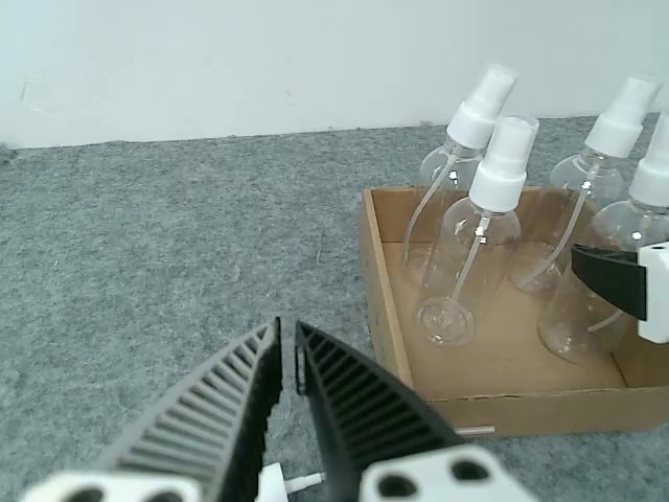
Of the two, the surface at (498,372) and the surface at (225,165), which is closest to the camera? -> The surface at (498,372) is in front.
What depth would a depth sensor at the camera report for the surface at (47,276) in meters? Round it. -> It's 0.36 m away.
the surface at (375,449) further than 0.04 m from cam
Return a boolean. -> True
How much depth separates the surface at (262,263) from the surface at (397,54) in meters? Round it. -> By about 0.13 m.
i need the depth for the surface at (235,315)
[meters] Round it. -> Maybe 0.34 m.
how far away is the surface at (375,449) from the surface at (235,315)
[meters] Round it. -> The distance is about 0.27 m.
